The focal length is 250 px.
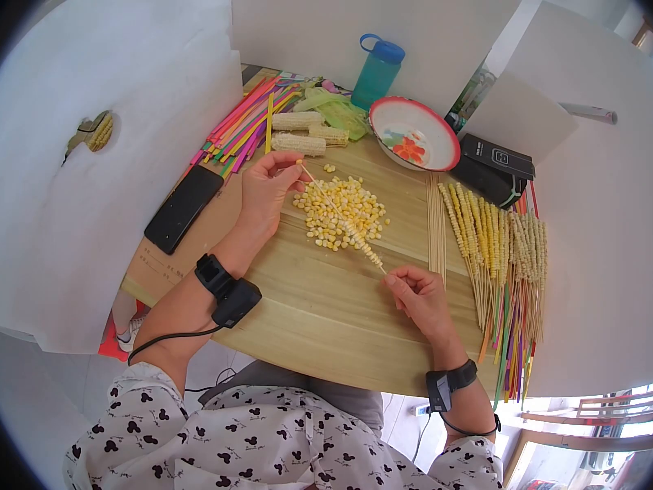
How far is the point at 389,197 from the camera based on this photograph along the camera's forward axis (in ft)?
1.495

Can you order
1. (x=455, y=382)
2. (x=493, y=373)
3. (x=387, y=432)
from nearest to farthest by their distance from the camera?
(x=455, y=382), (x=493, y=373), (x=387, y=432)

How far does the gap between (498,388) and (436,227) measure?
1.167 ft

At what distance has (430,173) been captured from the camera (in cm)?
49.6

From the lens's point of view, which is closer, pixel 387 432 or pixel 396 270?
pixel 396 270

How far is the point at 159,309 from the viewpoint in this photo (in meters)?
0.274

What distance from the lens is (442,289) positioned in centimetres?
32.2

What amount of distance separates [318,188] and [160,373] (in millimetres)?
373

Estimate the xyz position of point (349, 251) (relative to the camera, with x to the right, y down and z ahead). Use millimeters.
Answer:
(38, 11, 408)

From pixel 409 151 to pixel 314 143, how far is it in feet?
0.706

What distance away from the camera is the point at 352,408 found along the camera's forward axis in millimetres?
418

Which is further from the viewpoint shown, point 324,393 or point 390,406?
point 390,406

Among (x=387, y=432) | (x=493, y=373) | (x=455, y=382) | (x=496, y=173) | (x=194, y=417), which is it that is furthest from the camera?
(x=387, y=432)

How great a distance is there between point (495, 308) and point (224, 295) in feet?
1.539

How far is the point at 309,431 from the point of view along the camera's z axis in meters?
0.257

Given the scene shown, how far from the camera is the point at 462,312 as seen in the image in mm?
400

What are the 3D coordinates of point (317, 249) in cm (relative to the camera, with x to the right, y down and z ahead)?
(-1.4, 0.7, 39.7)

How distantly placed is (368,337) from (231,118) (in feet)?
1.605

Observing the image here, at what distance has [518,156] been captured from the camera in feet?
1.410

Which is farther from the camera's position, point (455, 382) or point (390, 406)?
point (390, 406)

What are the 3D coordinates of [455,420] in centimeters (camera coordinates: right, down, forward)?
(19.4, 27.3, 27.6)

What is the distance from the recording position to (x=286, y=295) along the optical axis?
1.185ft

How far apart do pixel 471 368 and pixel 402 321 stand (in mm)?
138
